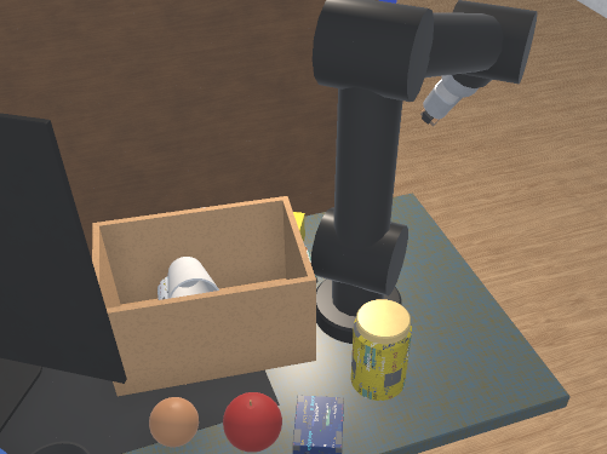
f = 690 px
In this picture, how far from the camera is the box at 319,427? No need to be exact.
919 mm
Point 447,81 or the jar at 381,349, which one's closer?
the jar at 381,349
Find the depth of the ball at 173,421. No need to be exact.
891 mm
